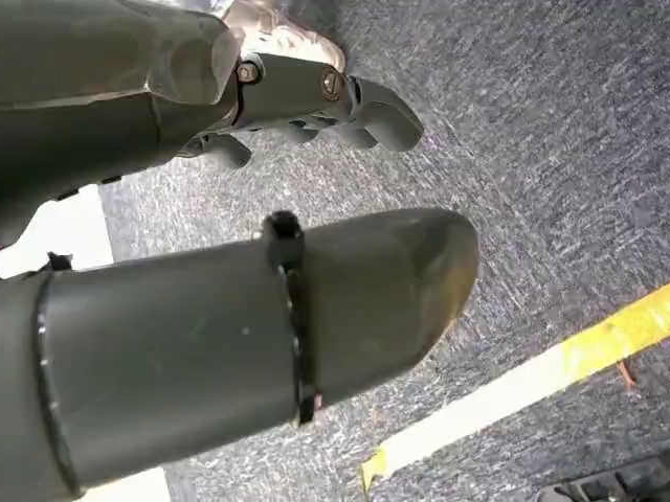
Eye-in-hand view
Query: Estimate the distance between the camera and pixel (571,110). (Unit: cm) A rough figure will do. Don't use digits.
Result: forty-five centimetres
Query: How far back from the lens is pixel (588,198)? (Unit: cm) A rough figure will do. Don't use digits.
Result: forty-four centimetres
Query: What depth would a depth sensor at the camera report for pixel (563,190)? (Unit: cm) A rough figure will do. Don't use digits.
Result: forty-six centimetres
Query: What distance separates pixel (387,410) from the camera? (Unit: cm) A rough figure will do. Don't use digits.
Result: fifty-seven centimetres
Query: the depth at pixel (572,202)? (Unit: cm) A rough figure will do. Don't use digits.
Result: forty-five centimetres
Query: Hey, which is nearer the camera, pixel (250,179) or pixel (543,313)?
Result: pixel (543,313)
